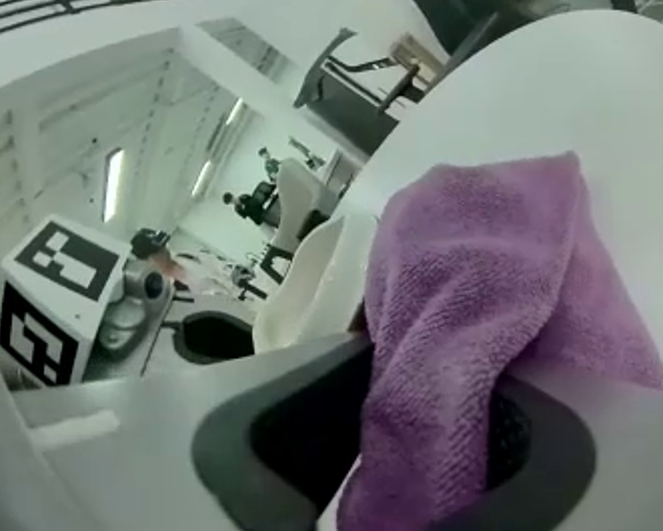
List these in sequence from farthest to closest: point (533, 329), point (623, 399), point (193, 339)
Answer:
point (193, 339)
point (533, 329)
point (623, 399)

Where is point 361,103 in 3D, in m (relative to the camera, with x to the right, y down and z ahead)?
(0.188, -1.191, 2.029)

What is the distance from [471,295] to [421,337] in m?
0.020

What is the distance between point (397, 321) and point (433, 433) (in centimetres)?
3.5

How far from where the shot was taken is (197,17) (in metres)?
2.624

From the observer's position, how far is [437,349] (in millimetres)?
84

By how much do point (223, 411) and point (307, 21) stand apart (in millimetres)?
3584

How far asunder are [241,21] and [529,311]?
393.5cm

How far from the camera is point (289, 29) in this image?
268.4 centimetres

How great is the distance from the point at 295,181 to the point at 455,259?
3.360ft

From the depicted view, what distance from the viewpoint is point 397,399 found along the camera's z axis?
0.286 feet

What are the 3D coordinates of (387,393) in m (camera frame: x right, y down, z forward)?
(0.015, 0.038, 0.089)

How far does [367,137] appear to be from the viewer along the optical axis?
2231 mm

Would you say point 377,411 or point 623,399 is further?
point 377,411

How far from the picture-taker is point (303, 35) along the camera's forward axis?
106.23 inches

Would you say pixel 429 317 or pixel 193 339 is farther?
pixel 193 339

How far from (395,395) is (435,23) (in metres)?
1.063

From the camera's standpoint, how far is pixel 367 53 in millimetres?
2065

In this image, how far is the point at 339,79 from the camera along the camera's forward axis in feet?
6.297

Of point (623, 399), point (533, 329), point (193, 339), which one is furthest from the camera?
point (193, 339)

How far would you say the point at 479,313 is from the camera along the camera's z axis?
0.277 feet

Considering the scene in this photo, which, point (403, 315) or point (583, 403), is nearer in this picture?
point (583, 403)

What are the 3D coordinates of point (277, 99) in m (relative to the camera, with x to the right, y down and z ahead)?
(-0.575, -1.546, 2.648)
